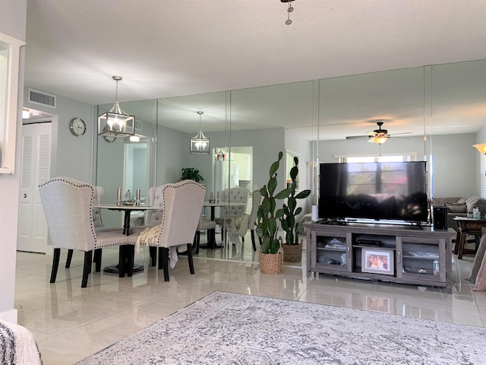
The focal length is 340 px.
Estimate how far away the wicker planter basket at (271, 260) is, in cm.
404.3
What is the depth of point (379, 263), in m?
3.60
